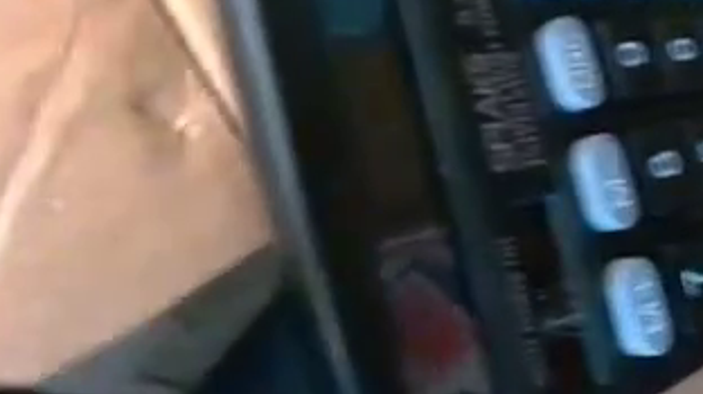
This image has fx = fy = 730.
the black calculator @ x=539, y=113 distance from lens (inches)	4.1
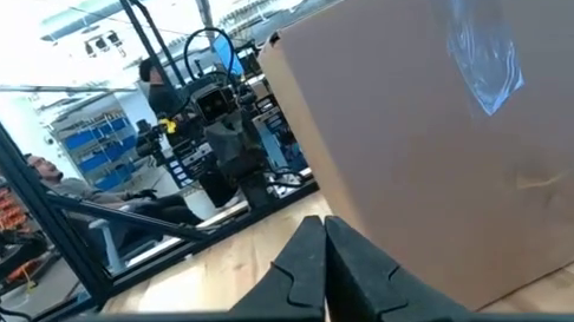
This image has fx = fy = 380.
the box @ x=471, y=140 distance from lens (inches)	10.6
